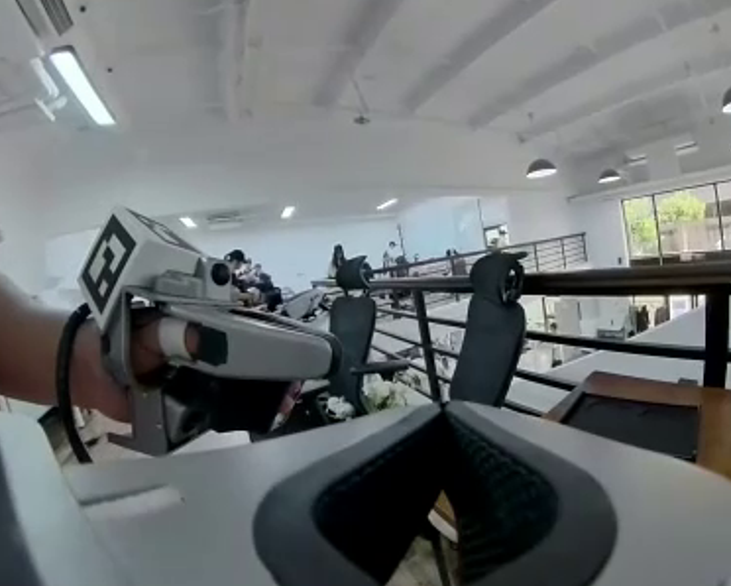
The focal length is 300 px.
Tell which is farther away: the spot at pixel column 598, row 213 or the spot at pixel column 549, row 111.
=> the spot at pixel column 598, row 213
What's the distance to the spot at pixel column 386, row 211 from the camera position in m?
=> 5.60 meters
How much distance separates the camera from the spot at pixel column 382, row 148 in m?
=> 4.53 meters
